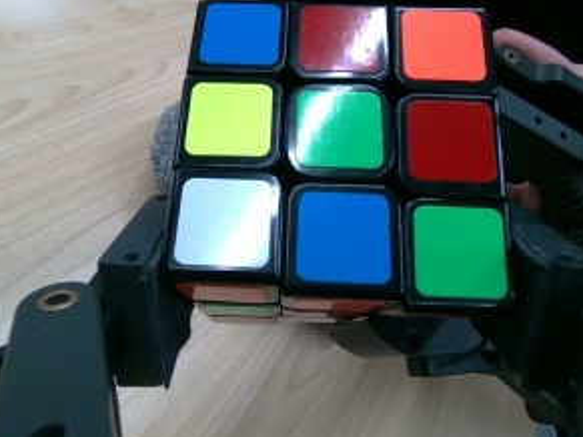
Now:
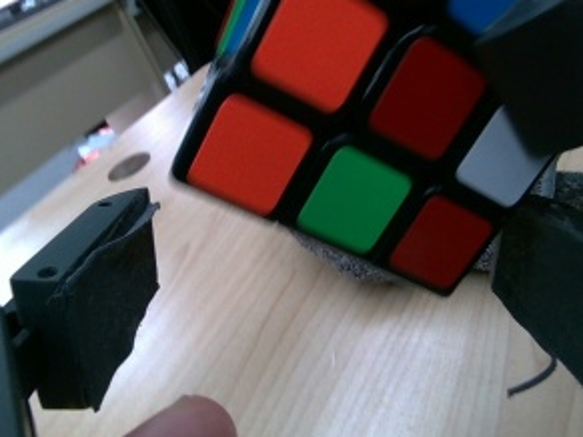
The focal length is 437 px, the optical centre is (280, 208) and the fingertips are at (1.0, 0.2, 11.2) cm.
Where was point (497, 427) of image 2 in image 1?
[237, 424]
